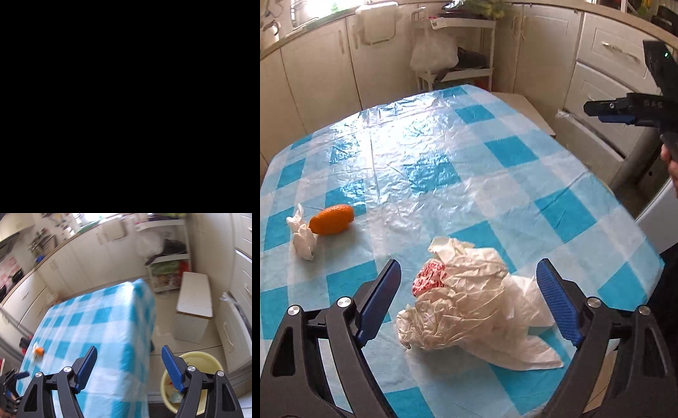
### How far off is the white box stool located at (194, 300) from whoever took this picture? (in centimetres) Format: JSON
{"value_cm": 42.6}

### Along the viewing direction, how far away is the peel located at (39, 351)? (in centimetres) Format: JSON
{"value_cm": 26.6}

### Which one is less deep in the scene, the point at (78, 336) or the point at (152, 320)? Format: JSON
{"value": "point at (78, 336)"}

